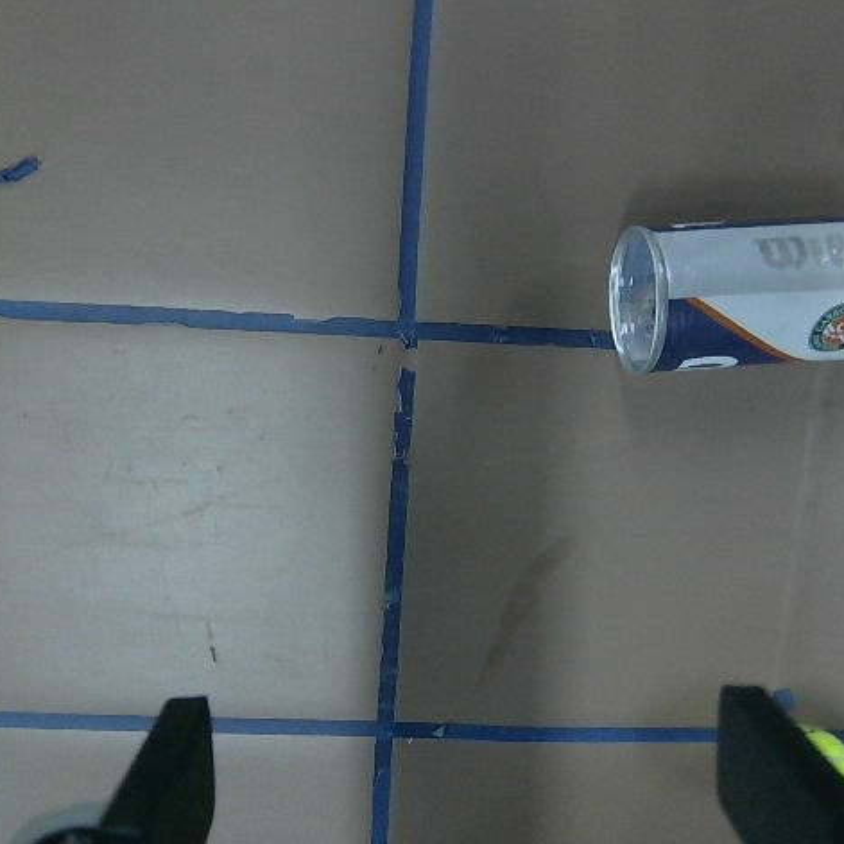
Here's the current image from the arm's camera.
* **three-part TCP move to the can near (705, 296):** 13.5 cm right, then 8.9 cm up, then 24.3 cm forward
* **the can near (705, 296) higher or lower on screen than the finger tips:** higher
